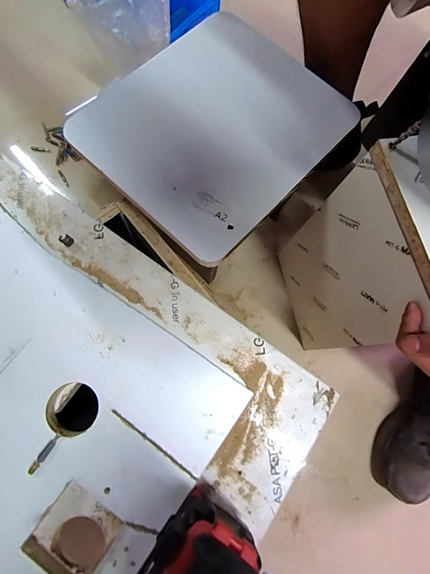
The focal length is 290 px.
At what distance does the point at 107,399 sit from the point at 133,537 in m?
0.122

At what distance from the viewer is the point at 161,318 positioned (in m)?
0.328

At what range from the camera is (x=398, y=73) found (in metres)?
0.706

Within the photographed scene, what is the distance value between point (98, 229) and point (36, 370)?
0.169 metres

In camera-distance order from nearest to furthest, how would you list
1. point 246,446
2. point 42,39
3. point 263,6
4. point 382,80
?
point 246,446, point 42,39, point 382,80, point 263,6

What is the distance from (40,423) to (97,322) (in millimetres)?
107

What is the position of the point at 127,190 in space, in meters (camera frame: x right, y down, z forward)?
(-0.101, -0.112, 0.333)

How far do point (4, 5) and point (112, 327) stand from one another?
0.875m

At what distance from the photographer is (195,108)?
372mm

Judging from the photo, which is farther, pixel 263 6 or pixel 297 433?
pixel 263 6

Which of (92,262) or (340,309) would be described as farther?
(340,309)

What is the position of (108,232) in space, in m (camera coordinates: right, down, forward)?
(-0.129, -0.066, 0.348)

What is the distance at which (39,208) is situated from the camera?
0.346 meters

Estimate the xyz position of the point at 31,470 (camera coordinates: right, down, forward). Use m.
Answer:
(-0.169, 0.169, 0.263)

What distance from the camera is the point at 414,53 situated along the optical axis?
2.218 feet

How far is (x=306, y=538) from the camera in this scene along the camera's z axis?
0.470 metres

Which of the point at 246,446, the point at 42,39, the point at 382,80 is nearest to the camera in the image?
the point at 246,446

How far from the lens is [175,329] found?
326 millimetres

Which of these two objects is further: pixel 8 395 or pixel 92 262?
pixel 92 262

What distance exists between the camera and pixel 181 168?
0.350 meters

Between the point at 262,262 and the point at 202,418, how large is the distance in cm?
36.1

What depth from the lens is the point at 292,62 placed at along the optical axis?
399 millimetres

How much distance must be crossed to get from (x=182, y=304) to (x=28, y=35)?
2.557 ft
